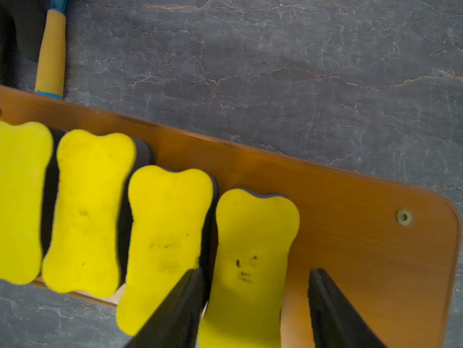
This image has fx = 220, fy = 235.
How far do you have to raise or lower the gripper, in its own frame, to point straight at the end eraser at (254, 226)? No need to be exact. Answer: 2cm up
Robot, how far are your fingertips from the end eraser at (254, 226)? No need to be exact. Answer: 2cm
